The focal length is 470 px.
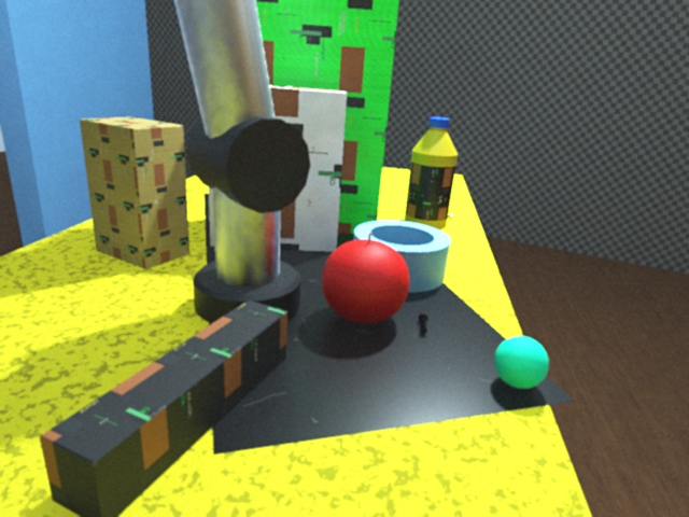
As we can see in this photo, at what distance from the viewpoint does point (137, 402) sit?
261 mm

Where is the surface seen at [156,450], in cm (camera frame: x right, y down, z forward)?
(-10.3, 10.6, 26.1)

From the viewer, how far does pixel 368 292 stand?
40.9 cm

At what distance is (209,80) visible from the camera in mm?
357

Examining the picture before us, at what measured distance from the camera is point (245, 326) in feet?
1.129

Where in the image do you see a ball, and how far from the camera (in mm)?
(521, 362), 352 mm

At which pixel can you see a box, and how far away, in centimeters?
[159, 411], 25.6 centimeters

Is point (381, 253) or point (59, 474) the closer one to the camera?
point (59, 474)

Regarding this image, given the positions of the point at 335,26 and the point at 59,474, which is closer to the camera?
the point at 59,474

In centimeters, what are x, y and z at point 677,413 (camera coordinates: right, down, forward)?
(122.6, 56.8, 174.1)

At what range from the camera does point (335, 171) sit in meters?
0.586

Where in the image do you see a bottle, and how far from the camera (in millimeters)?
[432,177], 717 millimeters

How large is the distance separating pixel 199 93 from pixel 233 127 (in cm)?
3.8

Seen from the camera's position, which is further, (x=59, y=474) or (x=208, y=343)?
(x=208, y=343)

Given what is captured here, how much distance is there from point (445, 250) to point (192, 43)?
0.325 meters

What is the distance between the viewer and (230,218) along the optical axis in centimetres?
40.5

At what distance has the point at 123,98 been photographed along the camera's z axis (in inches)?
87.86

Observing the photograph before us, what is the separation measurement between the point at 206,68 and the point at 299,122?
215 mm

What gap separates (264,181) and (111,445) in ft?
0.732

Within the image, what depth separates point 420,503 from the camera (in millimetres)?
265
